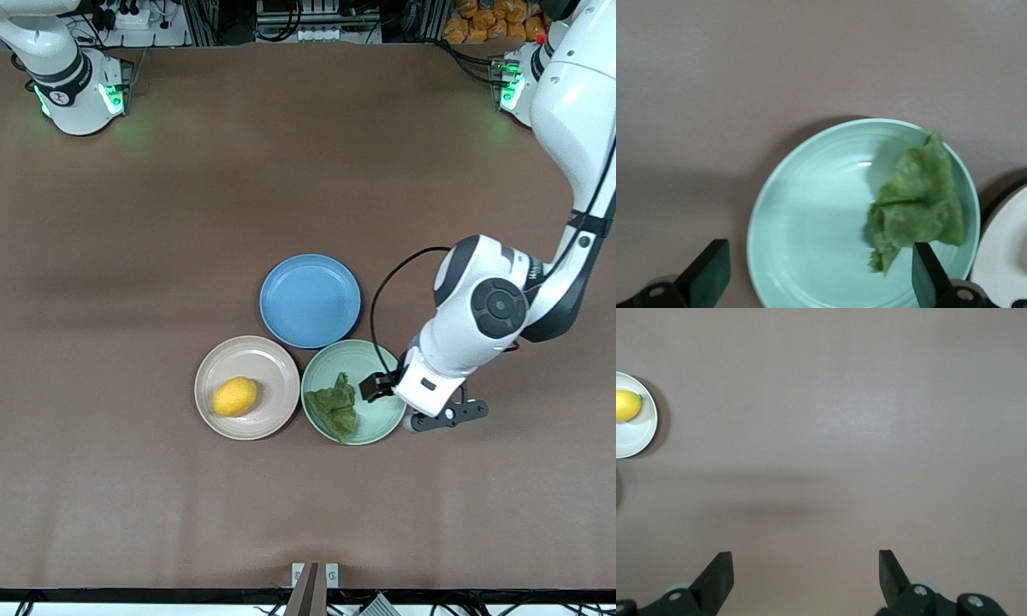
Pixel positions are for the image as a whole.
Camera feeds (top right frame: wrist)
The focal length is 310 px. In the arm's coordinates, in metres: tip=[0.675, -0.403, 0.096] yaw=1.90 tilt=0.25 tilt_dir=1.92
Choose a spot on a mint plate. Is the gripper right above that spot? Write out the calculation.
Mint plate: pixel (805, 240)
Where the gripper would land: (801, 207)
Offset right in the picture ≈ 0.003 m
Offset up in the picture ≈ -0.028 m
Picture right, in the arm's axes = (cos(yaw), sin(yaw)) = (cos(1.90), sin(1.90)) = (-0.323, 0.946)
Picture up, in the arm's axes = (-sin(yaw), cos(yaw)) = (-0.946, -0.323)
Move = offset right · picture right + offset up · picture up = 0.003 · (-0.323, 0.946) + (-0.028) · (-0.946, -0.323) = (0.026, 0.012) m
New position = tip + move = (0.675, -0.403) + (0.026, 0.012) = (0.701, -0.391) m
Length of the move = √(0.026² + 0.012²) = 0.029 m
Lined up (within 0.02 m)? 0.029 ≥ 0.02, so no
